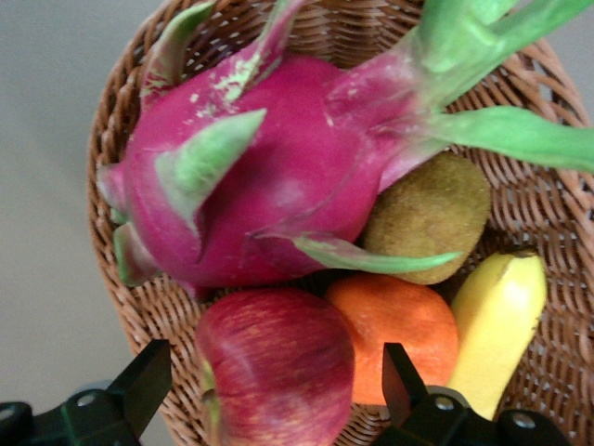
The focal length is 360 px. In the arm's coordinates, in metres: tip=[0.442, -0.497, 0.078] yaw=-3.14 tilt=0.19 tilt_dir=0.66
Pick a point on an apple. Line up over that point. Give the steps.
Apple: pixel (274, 367)
Where the gripper would land: (277, 363)
Gap right in the image ≈ 0.007 m
Gap up in the image ≈ 0.021 m
Image right, in the arm's axes = (cos(yaw), sin(yaw)) = (cos(-3.14), sin(-3.14)) = (-1.000, -0.002)
Image up, in the arm's axes = (-sin(yaw), cos(yaw)) = (0.002, -1.000)
Move = gap right · image right + gap up · image up = 0.007 · (-1.000, -0.002) + 0.021 · (0.002, -1.000) = (-0.007, -0.021) m
Goal = tip + move = (0.442, -0.497) + (-0.007, -0.021) = (0.435, -0.518) m
Distance to move = √((-0.007)² + (-0.021)²) = 0.022 m
Lined up already (within 0.02 m)? 0.022 ≥ 0.02, so no
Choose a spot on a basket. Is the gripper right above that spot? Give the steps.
Basket: pixel (101, 221)
Where the gripper would land: (277, 363)
Gap right in the image ≈ -0.096 m
Gap up in the image ≈ 0.061 m
Image right, in the arm's axes = (cos(yaw), sin(yaw)) = (cos(-3.14), sin(-3.14)) = (-1.000, -0.002)
Image up, in the arm's axes = (-sin(yaw), cos(yaw)) = (0.002, -1.000)
Move = gap right · image right + gap up · image up = -0.096 · (-1.000, -0.002) + 0.061 · (0.002, -1.000) = (0.096, -0.061) m
Goal = tip + move = (0.442, -0.497) + (0.096, -0.061) = (0.538, -0.558) m
Distance to move = √(0.096² + (-0.061)²) = 0.114 m
Lined up (within 0.02 m)? 0.114 ≥ 0.02, so no
